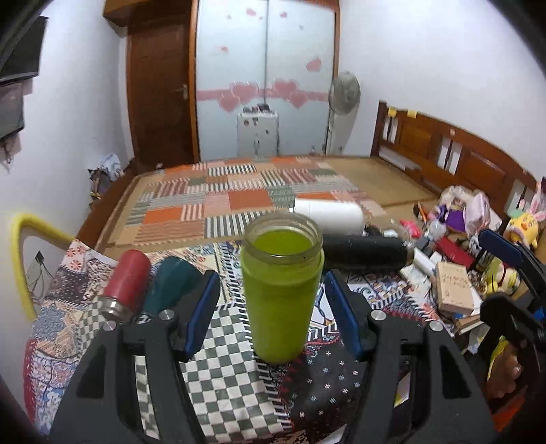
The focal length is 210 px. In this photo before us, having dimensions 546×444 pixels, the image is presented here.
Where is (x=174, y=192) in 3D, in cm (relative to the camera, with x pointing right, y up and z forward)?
(-50.4, 14.3, 98.0)

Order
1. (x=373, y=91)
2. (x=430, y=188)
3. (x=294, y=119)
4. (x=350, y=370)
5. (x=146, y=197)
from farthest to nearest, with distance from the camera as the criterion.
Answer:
(x=294, y=119), (x=373, y=91), (x=430, y=188), (x=146, y=197), (x=350, y=370)

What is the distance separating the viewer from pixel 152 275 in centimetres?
31.4

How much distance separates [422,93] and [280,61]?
1.397 m

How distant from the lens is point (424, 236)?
2.016ft

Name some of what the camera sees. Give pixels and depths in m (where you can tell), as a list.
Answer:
- book [456, 287]
- teal bottle [173, 280]: 0.239 m
- white flask [328, 212]: 0.357 m
- red bottle [126, 282]: 0.241 m
- lime-green cup [282, 294]: 0.129 m
- black flask [362, 253]: 0.309 m

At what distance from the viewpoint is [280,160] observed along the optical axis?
54.68 inches

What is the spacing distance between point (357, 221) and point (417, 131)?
52.73 inches

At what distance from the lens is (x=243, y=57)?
158.1 cm

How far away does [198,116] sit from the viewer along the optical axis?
1.816 meters

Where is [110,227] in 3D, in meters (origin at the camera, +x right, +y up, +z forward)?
(-0.705, -0.031, 0.709)

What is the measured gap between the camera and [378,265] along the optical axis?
0.312m

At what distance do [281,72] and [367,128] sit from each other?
3.384 ft

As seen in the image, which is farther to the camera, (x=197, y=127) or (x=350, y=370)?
(x=197, y=127)

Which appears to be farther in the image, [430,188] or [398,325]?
[430,188]

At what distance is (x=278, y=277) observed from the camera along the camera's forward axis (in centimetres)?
12.3

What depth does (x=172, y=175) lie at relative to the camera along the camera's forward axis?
1159 millimetres

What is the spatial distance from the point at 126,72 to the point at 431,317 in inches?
125.55
